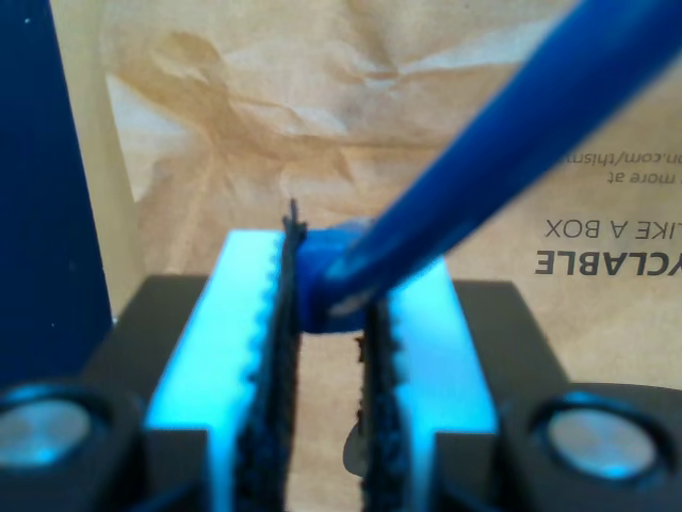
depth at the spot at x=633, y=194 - 0.255m.
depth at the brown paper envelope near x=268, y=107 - 0.251m.
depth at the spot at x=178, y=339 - 0.080m.
